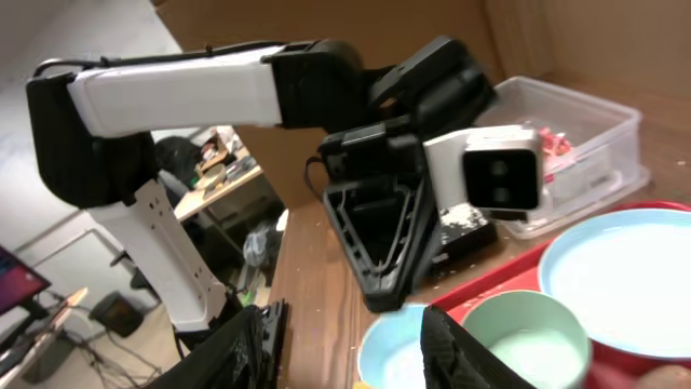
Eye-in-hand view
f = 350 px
Prompt: the depth at the spot at pixel (513, 335)? Answer in a sentence.
Response: In camera coordinates, the spot at pixel (513, 335) has a depth of 379 millimetres.

Prompt: How far back from the lens is the spot at pixel (229, 17)? Answer in a sentence.
Response: Seen from the camera, the spot at pixel (229, 17) lies at a depth of 772 millimetres.

Prompt: how much farther is the spot at pixel (30, 168) compared to the spot at pixel (172, 213)
Answer in a sentence.
Response: Compared with the spot at pixel (172, 213), the spot at pixel (30, 168) is farther from the lens by 1862 millimetres.

Prompt: How far does the spot at pixel (545, 25) lie from the point of view of this shot? Answer in a sentence.
Response: Along the camera's viewing axis, the spot at pixel (545, 25) is 786 millimetres out.

Prompt: How much distance separates the camera from the spot at pixel (18, 236)? Answer in a sentence.
Response: Looking through the camera, the spot at pixel (18, 236) is about 2452 millimetres away.

Prompt: Give me the range from the camera to the spot at pixel (73, 172). Answer in a sentence.
Response: The spot at pixel (73, 172) has a depth from the camera of 319 millimetres.

